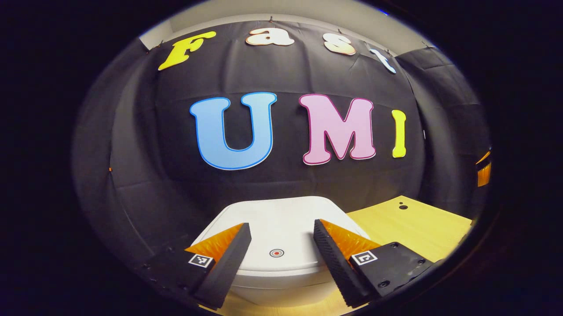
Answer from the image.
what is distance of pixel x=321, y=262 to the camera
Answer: The camera is 0.096 meters from pixel x=321, y=262.
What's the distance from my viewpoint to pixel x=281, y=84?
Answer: Maybe 0.461 meters.
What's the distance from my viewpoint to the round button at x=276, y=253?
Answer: That's 0.116 meters.
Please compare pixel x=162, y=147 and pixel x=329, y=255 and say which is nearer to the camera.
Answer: The nearer one is pixel x=329, y=255.
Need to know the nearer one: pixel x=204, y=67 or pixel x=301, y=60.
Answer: Should be pixel x=204, y=67.
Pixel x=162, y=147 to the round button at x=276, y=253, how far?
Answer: The distance is about 0.607 meters.
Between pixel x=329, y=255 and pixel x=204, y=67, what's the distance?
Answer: That's roughly 0.706 meters.
